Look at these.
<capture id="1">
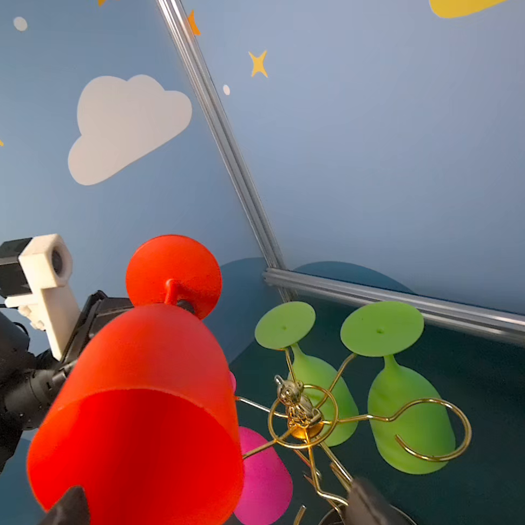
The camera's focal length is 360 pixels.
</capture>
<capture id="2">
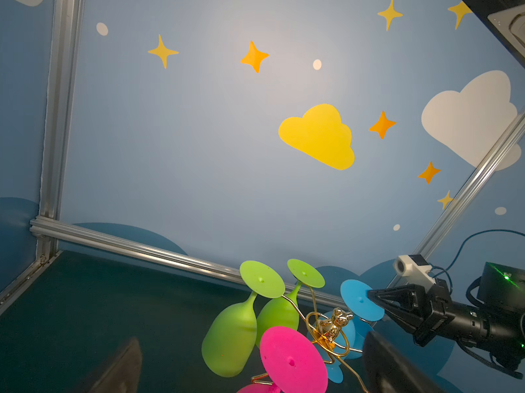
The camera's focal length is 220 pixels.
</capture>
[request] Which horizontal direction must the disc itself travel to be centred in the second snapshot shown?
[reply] Left
